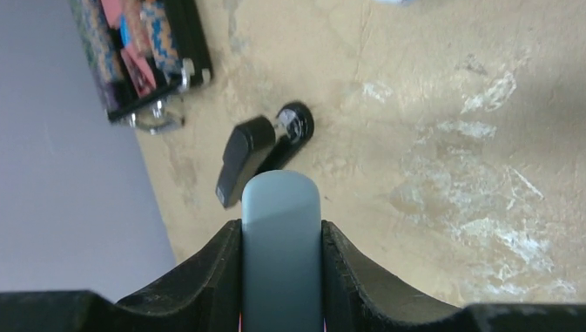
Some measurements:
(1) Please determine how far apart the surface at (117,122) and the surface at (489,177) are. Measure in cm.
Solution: They're about 52.5 cm apart.
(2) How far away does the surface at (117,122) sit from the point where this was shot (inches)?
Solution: The camera is 22.5 in from the surface at (117,122).
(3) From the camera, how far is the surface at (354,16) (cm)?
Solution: Roughly 25.9 cm from the viewpoint.
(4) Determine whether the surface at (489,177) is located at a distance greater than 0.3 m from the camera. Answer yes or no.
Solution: No
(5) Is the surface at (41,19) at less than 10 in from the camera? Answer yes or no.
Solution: No
